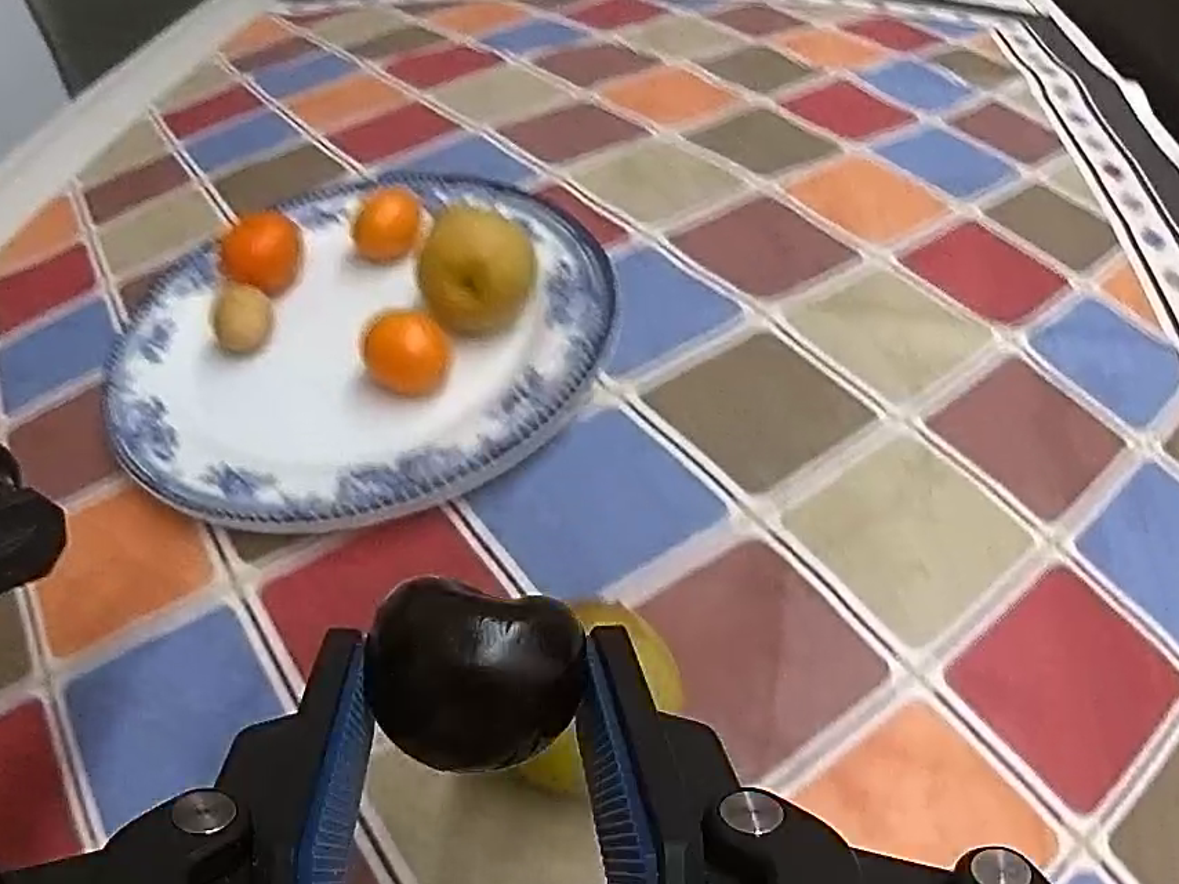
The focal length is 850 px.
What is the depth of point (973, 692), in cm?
20.8
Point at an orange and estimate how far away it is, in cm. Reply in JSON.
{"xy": [403, 348], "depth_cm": 30.8}
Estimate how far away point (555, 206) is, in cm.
38.0
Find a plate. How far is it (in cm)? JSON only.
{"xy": [272, 441], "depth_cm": 31.5}
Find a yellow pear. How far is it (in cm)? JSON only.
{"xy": [557, 778], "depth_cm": 19.1}
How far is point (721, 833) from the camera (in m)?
0.074
